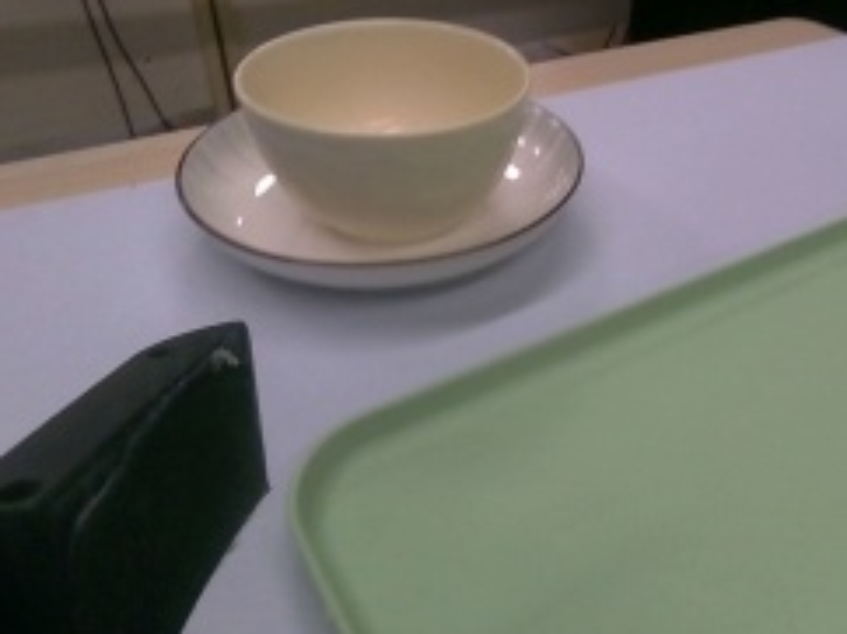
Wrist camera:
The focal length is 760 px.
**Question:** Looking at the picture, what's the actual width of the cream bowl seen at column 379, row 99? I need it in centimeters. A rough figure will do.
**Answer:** Roughly 10 centimeters

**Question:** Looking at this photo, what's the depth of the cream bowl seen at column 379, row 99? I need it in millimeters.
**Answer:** Roughly 369 millimeters

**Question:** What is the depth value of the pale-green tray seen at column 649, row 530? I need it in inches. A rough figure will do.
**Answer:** Roughly 9 inches

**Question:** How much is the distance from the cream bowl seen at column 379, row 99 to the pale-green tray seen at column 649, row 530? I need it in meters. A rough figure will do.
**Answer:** Roughly 0.24 meters

